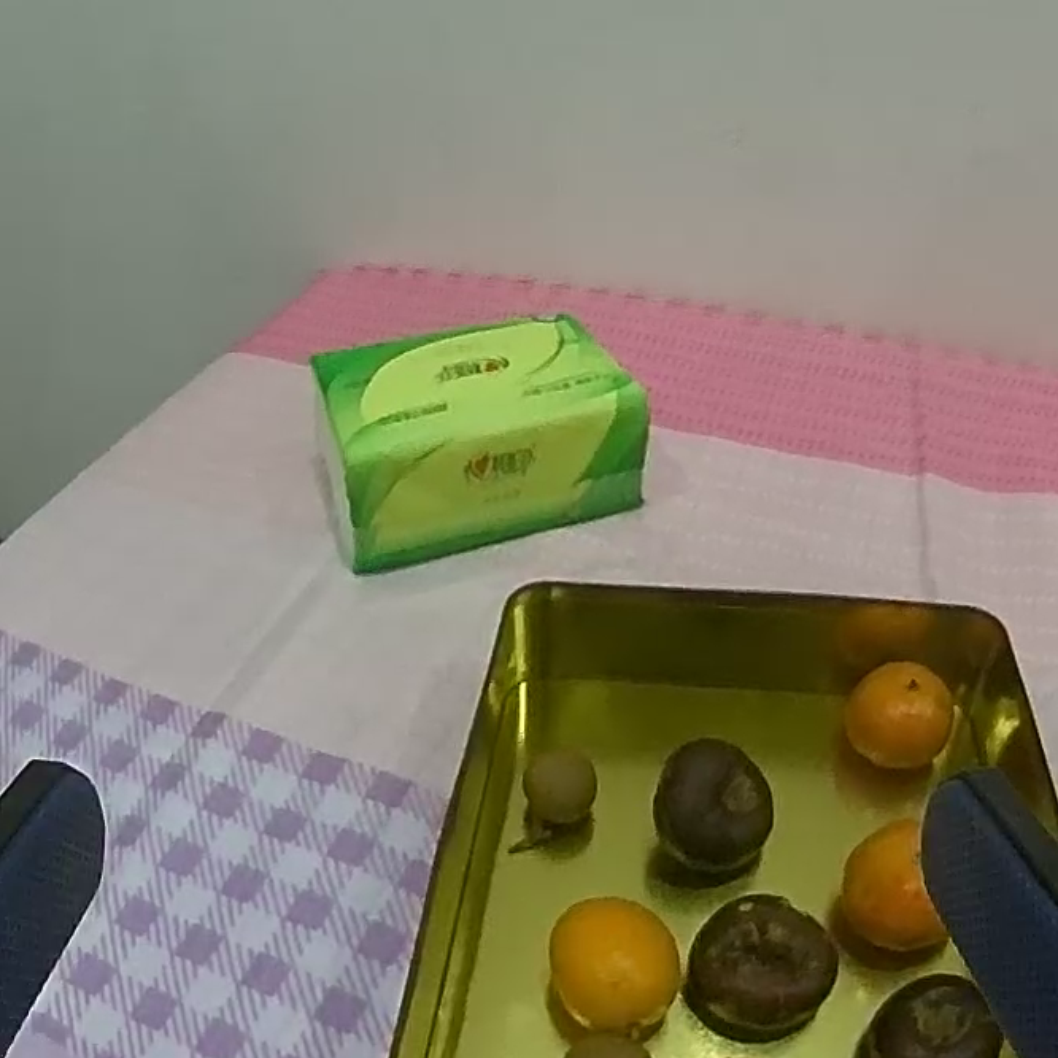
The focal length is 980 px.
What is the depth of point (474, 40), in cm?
56.8
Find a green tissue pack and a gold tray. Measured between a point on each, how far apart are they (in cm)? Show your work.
Green tissue pack: at (478, 440), depth ≈ 39.4 cm
Gold tray: at (491, 1000), depth ≈ 25.5 cm
Offset across the image ≈ 16.7 cm
Depth offset = 39.4 - 25.5 = 13.9 cm
Total distance = √(offset across the image² + depth offset²) = √(16.7² + 13.9²) = 21.7 cm
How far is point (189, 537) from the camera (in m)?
0.440
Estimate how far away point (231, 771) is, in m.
0.326
